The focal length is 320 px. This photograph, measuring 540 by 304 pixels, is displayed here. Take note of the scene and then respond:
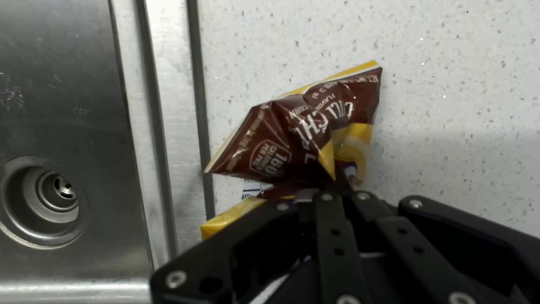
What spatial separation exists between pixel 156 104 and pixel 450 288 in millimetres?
182

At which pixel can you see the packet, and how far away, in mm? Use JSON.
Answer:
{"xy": [292, 135], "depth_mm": 149}

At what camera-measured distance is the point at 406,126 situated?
20.7 cm

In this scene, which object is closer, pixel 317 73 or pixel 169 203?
pixel 317 73

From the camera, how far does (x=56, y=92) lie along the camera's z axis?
326 mm

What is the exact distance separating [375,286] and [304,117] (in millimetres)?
83

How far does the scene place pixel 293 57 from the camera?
0.19 m

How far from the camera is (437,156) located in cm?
21.3

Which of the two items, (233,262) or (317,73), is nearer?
(233,262)

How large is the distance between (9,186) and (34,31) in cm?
18.5

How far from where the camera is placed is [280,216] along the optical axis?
0.371 feet

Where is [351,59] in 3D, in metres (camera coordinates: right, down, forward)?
(0.050, -0.056, 0.195)

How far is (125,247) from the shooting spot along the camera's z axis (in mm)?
375

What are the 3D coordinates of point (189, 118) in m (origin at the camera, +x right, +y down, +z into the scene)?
(-0.051, -0.021, 0.201)

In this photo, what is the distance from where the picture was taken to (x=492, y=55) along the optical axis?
0.19 m

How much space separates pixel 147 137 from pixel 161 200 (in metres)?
0.05

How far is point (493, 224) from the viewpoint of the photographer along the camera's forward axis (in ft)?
0.34
